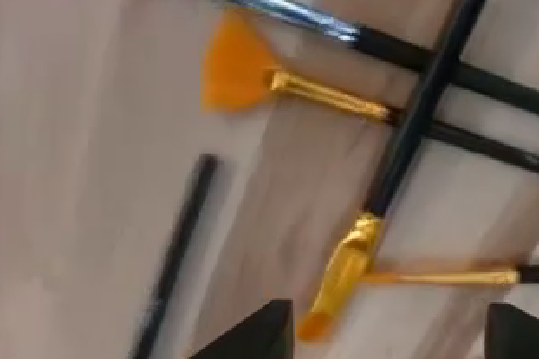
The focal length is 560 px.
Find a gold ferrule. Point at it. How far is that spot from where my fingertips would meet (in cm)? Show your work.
Where the fingertips would meet: pixel (393, 339), depth ~ 11.0 cm
Gold ferrule: pixel (286, 82), depth ~ 14.5 cm
Forward = object depth - fingertip depth = 14.5 - 11.0 = 3.5 cm
Right of the fingertips ~ -2.4 cm
Down from the fingertips ~ -6.0 cm
Total distance = sqrt(forward**2 + right**2 + down**2) = sqrt(3.5**2 + (-2.4)**2 + (-6.0)**2) = 7.3 cm
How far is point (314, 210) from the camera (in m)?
0.164
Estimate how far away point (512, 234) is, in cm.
16.9
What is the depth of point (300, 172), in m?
0.159
